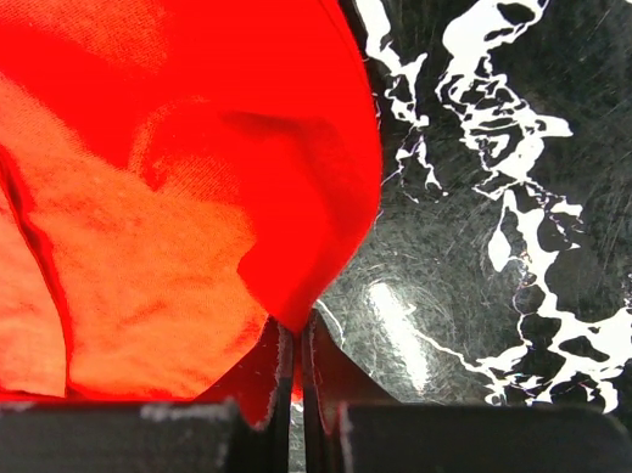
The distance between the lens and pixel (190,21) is 121 mm.
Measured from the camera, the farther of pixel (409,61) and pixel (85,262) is pixel (85,262).
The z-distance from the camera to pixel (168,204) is 160 mm.
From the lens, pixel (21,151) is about 155 mm away.
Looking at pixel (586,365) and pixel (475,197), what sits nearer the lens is pixel (475,197).
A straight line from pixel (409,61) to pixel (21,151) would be 127 mm long.
